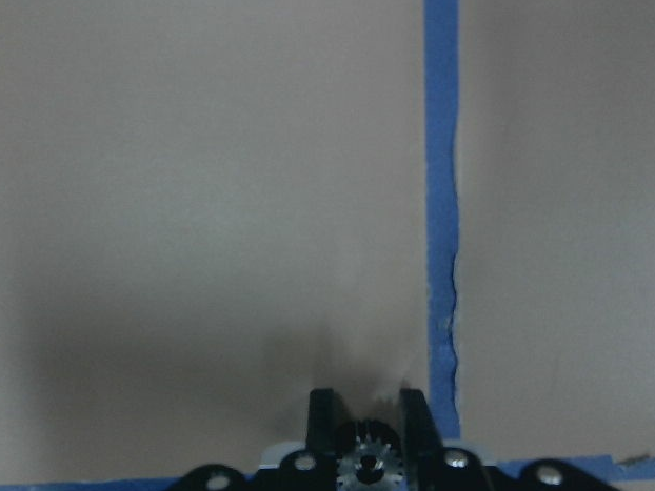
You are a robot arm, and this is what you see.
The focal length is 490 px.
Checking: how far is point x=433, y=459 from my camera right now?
0.114 m
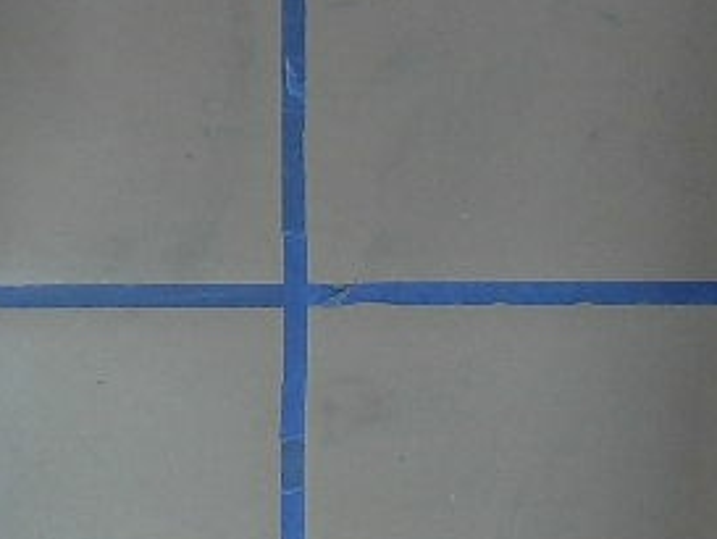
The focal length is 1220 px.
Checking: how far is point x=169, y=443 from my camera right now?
0.516 m
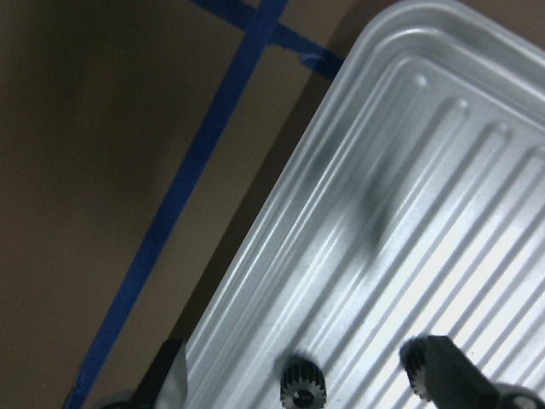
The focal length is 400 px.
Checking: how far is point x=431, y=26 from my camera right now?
0.156 m
